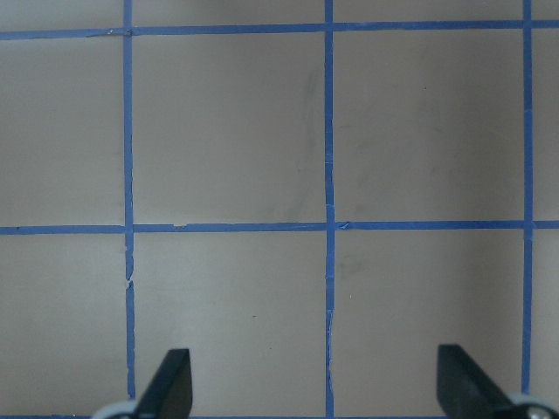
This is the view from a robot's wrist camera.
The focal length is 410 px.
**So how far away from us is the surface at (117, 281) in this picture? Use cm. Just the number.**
49.1

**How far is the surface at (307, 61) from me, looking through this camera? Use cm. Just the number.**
47.9

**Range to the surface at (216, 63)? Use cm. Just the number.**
48.1

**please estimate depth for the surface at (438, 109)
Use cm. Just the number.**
47.8

